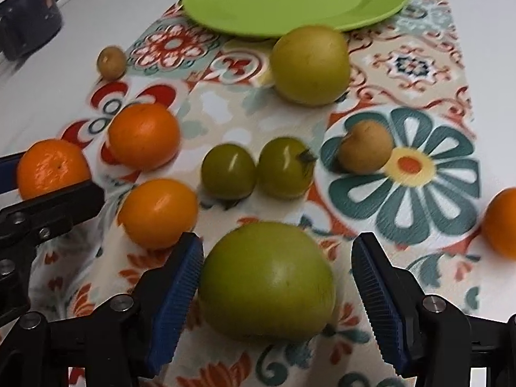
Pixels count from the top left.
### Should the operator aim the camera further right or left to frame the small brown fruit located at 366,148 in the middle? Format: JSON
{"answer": "right"}

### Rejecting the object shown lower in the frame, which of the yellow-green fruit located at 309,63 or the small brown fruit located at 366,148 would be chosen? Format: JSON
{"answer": "the yellow-green fruit"}

